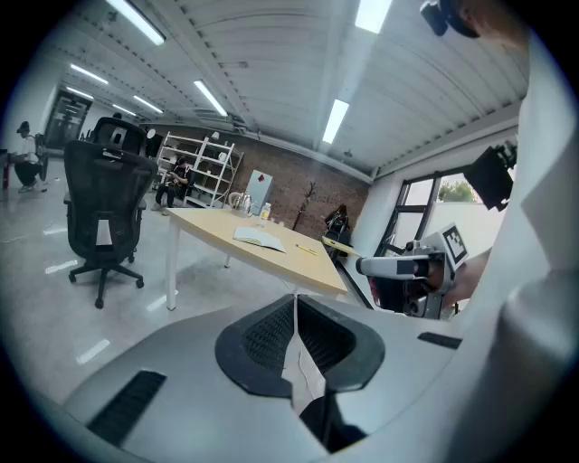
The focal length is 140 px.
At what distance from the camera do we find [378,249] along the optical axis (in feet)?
8.772

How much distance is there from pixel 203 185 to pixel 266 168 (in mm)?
2025

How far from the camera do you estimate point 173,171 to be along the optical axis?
2.198m

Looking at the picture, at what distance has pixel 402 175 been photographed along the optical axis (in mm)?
2358

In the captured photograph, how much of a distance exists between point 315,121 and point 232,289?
3.288 meters

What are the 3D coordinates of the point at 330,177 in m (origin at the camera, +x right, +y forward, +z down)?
(1.092, 3.621, -1.469)

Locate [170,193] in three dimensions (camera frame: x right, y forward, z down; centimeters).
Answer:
(-231.6, 206.4, -68.9)

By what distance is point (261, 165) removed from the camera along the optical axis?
3.692 m

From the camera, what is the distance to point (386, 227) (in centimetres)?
262.8

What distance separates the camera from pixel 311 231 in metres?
3.861

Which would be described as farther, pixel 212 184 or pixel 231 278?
pixel 212 184

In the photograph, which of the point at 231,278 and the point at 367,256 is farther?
the point at 367,256

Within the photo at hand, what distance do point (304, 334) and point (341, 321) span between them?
4.6 centimetres

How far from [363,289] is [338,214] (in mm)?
1601

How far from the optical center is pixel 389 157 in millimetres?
2438

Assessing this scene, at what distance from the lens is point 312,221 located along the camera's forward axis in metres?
3.821

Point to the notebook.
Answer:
[260,238]

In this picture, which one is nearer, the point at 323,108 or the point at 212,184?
the point at 323,108
